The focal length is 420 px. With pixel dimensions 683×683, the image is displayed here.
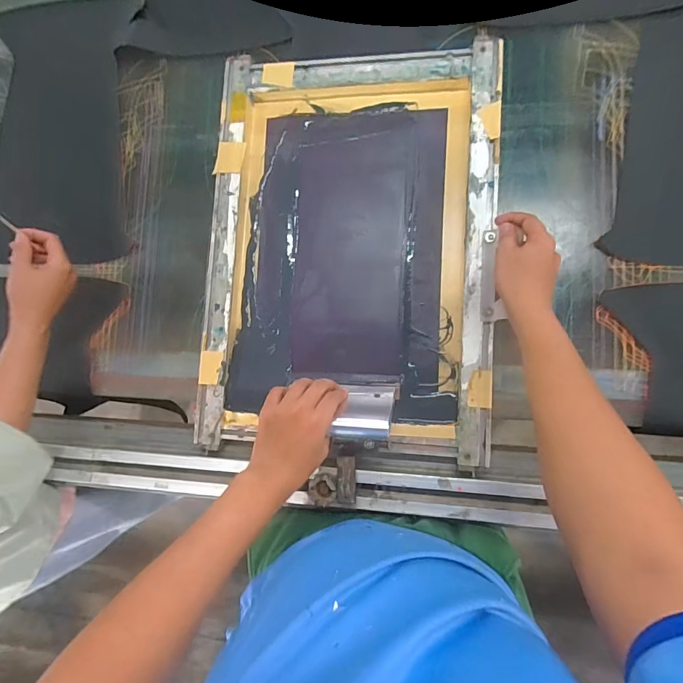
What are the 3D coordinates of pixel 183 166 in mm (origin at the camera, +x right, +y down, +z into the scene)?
(-246, -274, 649)

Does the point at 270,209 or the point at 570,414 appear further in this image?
the point at 270,209

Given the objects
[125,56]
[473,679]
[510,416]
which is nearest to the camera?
[473,679]

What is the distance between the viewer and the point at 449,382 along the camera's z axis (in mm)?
555

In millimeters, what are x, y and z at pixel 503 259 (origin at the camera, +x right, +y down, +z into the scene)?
(177, -89, 452)

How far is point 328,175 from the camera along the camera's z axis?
60.3cm

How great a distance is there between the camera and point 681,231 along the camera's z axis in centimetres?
62.5

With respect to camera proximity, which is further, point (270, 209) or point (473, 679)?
point (270, 209)

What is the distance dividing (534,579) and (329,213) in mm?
574

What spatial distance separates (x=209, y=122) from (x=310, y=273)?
29.4 cm

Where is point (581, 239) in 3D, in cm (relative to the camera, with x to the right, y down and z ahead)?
(31.3, -13.3, 54.3)

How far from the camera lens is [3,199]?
2.277ft

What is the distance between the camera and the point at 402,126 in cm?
58.3

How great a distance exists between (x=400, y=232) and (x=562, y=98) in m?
0.276

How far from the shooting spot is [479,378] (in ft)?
1.729

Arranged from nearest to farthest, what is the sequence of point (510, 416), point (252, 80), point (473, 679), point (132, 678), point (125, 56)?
point (473, 679)
point (132, 678)
point (510, 416)
point (252, 80)
point (125, 56)

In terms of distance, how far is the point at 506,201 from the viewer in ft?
1.854

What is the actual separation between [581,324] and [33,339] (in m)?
0.697

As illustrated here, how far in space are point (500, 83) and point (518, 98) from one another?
1.51 inches

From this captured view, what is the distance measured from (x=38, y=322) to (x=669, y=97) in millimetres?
923

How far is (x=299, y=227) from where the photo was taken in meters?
0.605

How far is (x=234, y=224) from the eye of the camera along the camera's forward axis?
0.599 meters

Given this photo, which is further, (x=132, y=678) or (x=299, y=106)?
(x=299, y=106)
